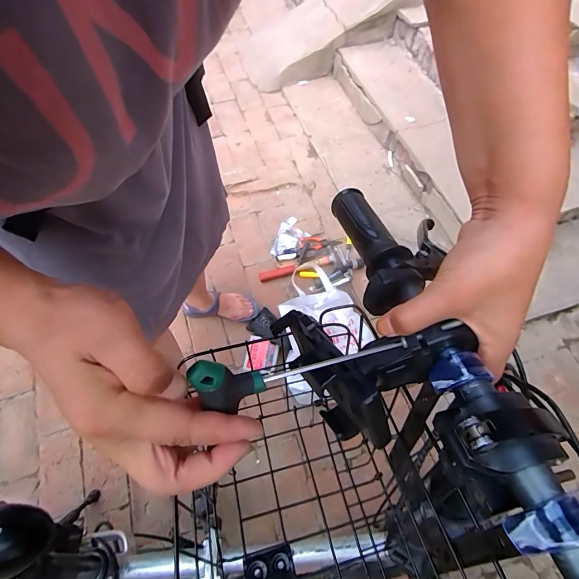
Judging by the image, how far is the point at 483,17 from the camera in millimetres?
213

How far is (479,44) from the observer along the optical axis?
217 millimetres

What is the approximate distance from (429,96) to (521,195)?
1.78m

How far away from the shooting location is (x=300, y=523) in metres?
0.94

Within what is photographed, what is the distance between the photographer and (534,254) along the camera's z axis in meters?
0.22

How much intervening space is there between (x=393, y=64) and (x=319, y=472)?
1922 mm

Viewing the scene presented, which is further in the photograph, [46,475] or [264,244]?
[264,244]

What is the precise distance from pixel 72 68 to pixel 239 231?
1.25 metres

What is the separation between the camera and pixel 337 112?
1869mm

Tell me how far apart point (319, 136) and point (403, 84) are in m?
0.49

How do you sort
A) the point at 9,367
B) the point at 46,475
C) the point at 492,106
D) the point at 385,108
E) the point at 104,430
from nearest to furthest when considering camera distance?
the point at 104,430
the point at 492,106
the point at 46,475
the point at 9,367
the point at 385,108

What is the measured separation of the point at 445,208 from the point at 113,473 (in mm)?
1434

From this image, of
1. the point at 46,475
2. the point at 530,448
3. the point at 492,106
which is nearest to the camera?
the point at 530,448

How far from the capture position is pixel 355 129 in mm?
1752

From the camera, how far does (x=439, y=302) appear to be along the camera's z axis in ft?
0.72

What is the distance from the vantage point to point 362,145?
1.67 m

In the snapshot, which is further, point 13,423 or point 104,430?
point 13,423

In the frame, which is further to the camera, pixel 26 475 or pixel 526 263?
pixel 26 475

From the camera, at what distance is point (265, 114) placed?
70.08 inches

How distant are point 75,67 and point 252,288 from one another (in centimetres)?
111.4

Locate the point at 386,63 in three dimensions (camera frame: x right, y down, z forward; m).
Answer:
(0.499, -1.167, 1.839)

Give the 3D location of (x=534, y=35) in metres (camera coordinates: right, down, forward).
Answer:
(0.139, -0.144, 0.203)

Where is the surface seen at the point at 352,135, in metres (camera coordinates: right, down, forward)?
(0.302, -0.742, 1.715)
